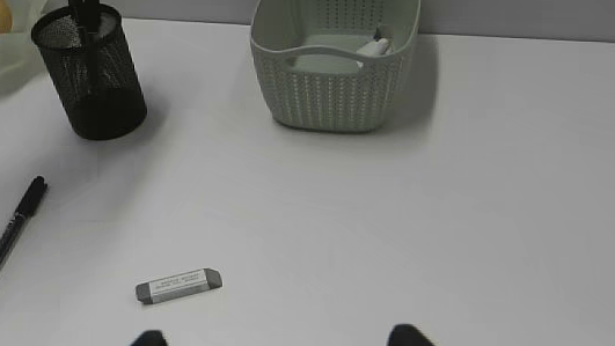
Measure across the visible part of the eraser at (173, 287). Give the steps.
Actual size ≈ 6.5 cm
Endpoints: (136, 297), (220, 276)
Size in pixels = √((220 − 136)² + (297 − 276)²) = 87 px
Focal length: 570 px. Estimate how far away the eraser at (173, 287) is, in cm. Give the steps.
Distance = focal length × actual size ÷ size in pixels = 570 × 6.5 ÷ 87 = 42.6 cm
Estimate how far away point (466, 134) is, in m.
0.534
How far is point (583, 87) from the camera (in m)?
0.566
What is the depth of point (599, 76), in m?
0.575
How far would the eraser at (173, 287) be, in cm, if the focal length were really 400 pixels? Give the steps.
Distance = focal length × actual size ÷ size in pixels = 400 × 6.5 ÷ 87 = 29.9 cm
